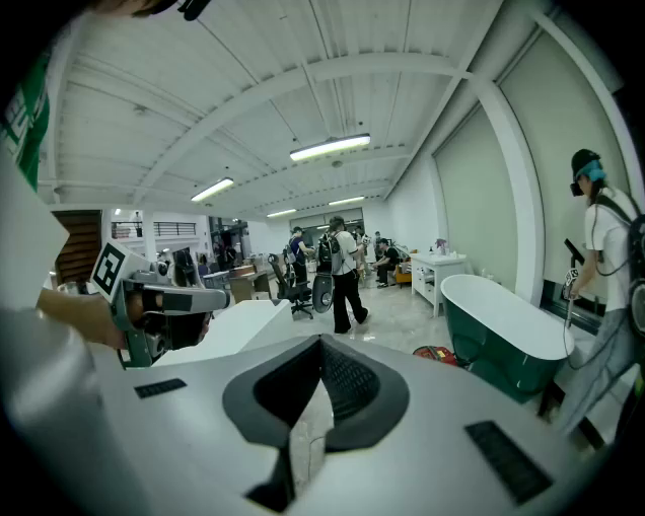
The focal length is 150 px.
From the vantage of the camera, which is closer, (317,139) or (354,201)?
(317,139)

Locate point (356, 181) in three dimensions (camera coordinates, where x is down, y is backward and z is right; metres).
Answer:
(-2.292, -4.293, 1.016)

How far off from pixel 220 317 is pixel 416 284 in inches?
115.31

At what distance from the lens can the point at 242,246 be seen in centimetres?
460.4

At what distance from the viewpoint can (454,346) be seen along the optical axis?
0.985 meters

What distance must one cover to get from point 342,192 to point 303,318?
12.726 ft

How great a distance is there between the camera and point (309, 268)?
263.62 inches

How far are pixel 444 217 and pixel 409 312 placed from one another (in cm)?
171.5

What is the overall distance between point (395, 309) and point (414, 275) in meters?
0.777

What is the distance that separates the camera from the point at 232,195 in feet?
12.012

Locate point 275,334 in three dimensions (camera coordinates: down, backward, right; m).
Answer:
(0.719, -1.328, -0.447)

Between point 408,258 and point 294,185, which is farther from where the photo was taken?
point 294,185

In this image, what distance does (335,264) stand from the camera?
1.716 meters

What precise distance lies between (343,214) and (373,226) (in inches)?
42.05

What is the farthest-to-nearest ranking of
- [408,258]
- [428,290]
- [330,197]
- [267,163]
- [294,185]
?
[330,197] > [294,185] > [408,258] > [267,163] > [428,290]

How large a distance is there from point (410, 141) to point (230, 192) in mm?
4164

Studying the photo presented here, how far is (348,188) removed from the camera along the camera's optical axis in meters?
4.522

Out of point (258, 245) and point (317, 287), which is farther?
point (258, 245)

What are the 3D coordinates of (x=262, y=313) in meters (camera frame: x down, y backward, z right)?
(0.561, -1.437, -0.610)

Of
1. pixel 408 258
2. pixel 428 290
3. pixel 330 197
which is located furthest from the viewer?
pixel 330 197

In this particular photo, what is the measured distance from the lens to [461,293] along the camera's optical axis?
1206mm

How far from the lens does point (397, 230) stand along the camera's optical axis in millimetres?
4443

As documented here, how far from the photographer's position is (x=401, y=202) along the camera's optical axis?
390.5cm
